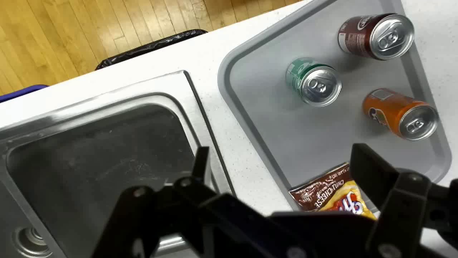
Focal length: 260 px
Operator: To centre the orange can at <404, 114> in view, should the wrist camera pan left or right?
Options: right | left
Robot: right
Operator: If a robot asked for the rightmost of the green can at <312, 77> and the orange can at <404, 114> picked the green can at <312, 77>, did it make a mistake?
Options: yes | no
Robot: yes
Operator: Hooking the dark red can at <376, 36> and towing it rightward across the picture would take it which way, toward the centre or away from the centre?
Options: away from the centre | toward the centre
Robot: away from the centre
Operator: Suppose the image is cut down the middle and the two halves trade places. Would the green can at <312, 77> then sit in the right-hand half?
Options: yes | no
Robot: no
